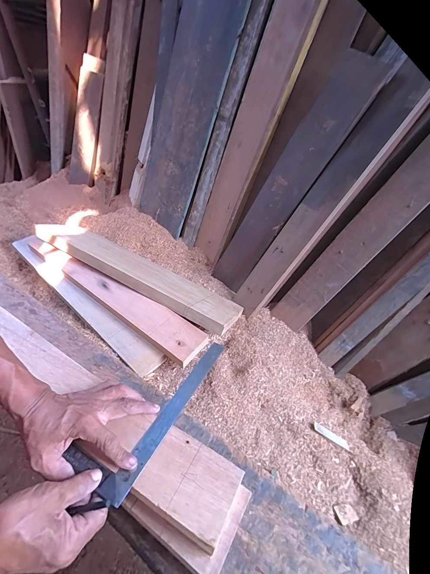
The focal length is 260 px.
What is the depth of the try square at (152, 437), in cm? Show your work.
Edges: (213, 343), (103, 508)
Actual size ~ 32.5 cm
Size in pixels = sqrt((213 - 103)**2 + (508 - 343)**2) = 198 px
Depth = focal length * actual size / size in pixels = 260 * 32.5 / 198 = 42.7 cm
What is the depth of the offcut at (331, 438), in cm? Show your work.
Edges: (312, 425), (349, 448)
Actual size ~ 11.2 cm
Size in pixels = sqrt((349 - 312)**2 + (448 - 425)**2) = 44 px
Depth = focal length * actual size / size in pixels = 260 * 11.2 / 44 = 66.2 cm
